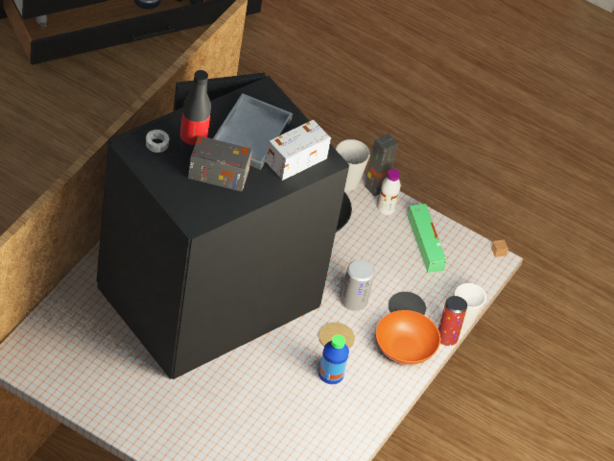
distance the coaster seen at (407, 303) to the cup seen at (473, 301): 0.5 ft
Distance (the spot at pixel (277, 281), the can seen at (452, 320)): 1.4 ft
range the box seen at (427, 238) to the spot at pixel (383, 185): 0.6 ft
